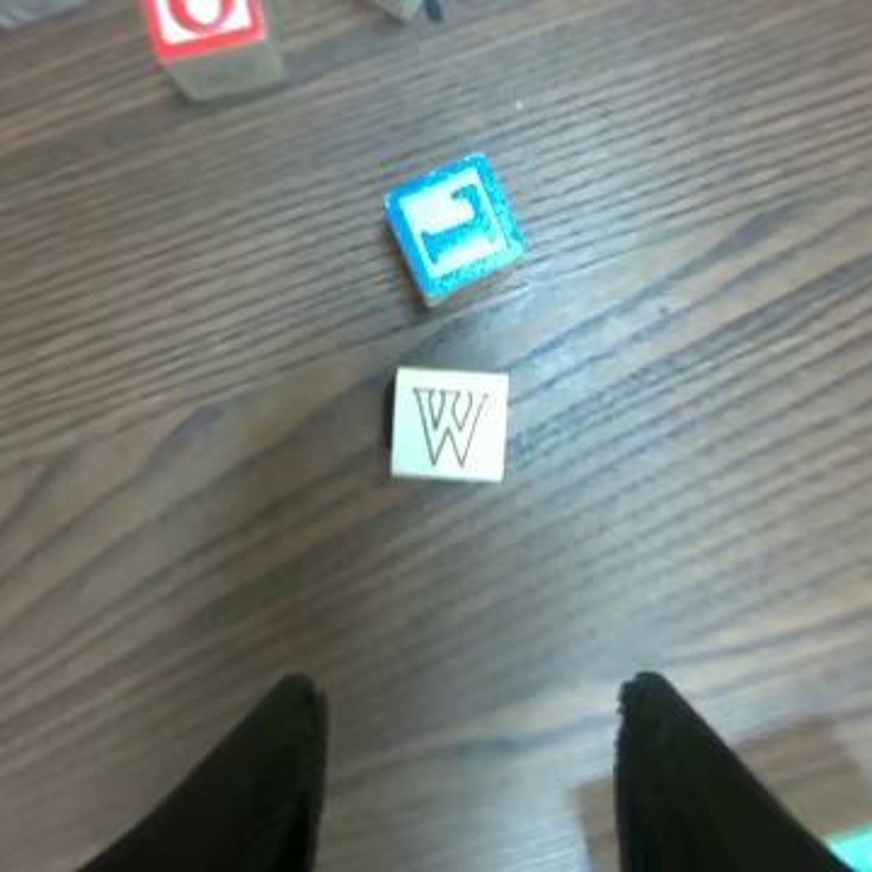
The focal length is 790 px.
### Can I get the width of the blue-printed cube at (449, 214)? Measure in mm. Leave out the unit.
30

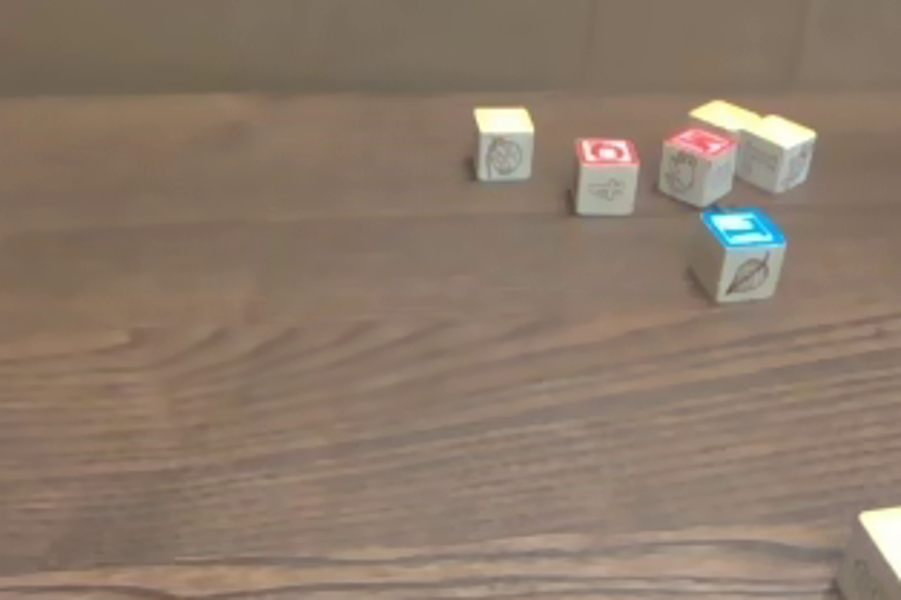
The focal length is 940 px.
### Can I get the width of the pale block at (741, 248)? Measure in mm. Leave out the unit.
40

